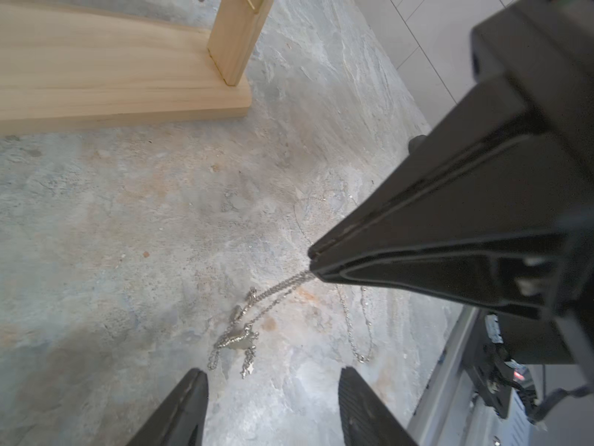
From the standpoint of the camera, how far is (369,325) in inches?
8.94

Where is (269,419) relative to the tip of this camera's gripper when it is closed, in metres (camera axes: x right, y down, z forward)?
(-0.008, 0.058, 0.054)

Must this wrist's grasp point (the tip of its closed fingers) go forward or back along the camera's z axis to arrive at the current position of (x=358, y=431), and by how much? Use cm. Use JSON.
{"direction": "back", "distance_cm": 1.9}

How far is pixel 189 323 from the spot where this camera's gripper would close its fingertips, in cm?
7.2

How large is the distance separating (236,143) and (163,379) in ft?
0.562

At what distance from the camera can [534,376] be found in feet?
1.198

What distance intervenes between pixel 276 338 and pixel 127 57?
0.700ft

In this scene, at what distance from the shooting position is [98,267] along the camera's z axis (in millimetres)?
124

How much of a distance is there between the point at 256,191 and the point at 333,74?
262 mm

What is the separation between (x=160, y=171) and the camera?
16.5 cm

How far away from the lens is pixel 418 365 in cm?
24.7

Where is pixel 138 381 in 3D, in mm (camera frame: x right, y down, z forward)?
(-80, 75, 116)

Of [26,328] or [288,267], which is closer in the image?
[26,328]

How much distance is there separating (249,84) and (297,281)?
0.584 feet

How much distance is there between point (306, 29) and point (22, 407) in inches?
18.35

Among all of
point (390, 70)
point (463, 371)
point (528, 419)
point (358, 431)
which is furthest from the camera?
point (390, 70)

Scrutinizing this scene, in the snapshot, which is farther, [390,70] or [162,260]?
[390,70]

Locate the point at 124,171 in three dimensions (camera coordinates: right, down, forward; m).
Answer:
(-0.111, -0.030, 0.151)

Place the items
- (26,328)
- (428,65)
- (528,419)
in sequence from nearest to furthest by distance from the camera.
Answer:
1. (26,328)
2. (528,419)
3. (428,65)

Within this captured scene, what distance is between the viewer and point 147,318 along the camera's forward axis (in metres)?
0.129

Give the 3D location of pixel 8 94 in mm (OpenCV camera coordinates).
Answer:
(-154, -65, 121)

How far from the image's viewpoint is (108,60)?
16.1 centimetres

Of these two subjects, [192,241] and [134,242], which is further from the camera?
[192,241]

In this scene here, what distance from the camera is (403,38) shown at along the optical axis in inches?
23.02

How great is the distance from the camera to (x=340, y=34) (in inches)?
17.85

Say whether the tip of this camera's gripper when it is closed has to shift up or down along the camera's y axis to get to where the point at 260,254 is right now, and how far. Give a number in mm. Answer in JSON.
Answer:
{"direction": "up", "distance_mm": 32}

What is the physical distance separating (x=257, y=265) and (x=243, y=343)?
0.167 ft
